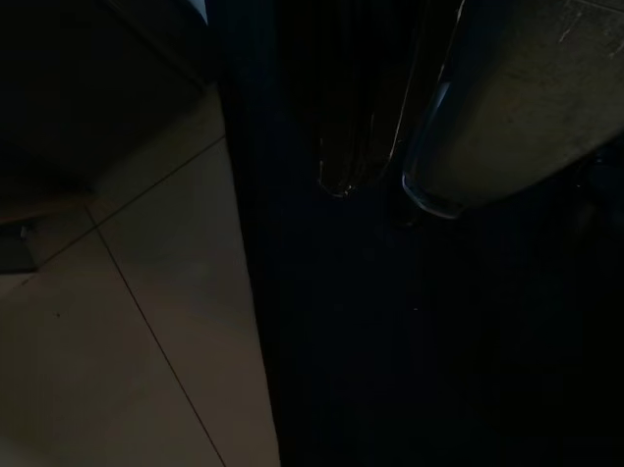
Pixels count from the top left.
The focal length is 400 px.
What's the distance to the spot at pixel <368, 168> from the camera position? about 0.089 m
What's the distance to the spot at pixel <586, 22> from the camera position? about 0.094 m
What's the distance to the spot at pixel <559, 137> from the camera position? about 0.132 m
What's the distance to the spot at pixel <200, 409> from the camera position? about 0.733 m
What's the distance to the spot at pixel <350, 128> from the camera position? about 0.077 m
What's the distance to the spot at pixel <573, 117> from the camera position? about 0.121 m
